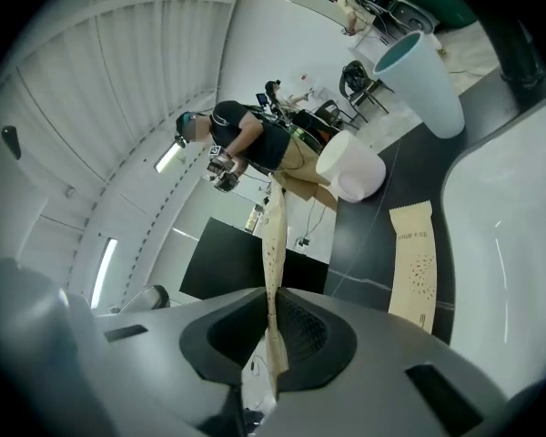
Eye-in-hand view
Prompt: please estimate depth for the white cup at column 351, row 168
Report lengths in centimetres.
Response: 17.8 cm

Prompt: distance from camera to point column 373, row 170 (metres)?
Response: 0.177 m

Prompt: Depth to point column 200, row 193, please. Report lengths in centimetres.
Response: 367.8 cm

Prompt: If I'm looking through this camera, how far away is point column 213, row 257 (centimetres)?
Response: 55.9 cm

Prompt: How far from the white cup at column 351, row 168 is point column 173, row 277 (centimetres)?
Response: 422.3 cm

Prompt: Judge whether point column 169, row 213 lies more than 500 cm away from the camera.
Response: no

